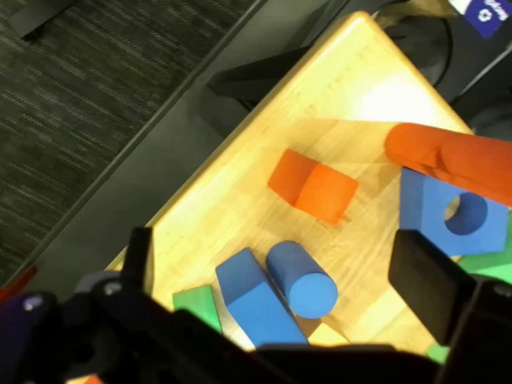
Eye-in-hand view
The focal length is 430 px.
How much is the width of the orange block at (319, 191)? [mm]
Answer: I'd say 35 mm.
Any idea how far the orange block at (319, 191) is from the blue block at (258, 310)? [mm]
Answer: 103 mm or so.
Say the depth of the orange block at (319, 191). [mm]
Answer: Looks like 312 mm.
